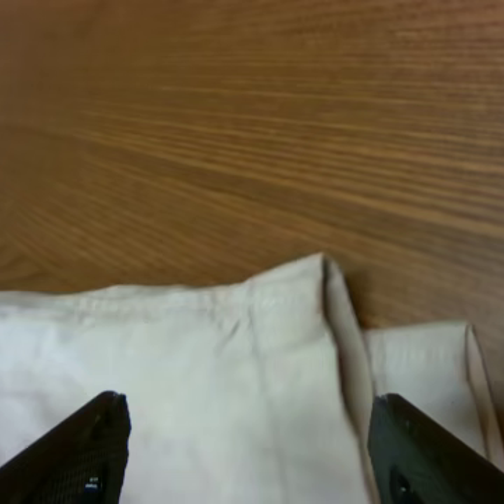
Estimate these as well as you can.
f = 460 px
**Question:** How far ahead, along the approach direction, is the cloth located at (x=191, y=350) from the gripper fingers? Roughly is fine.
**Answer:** It's 8 centimeters.

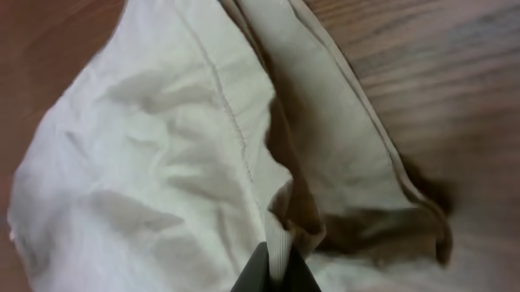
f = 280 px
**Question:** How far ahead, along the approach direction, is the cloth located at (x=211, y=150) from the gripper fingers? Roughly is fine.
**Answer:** It's 13 centimeters.

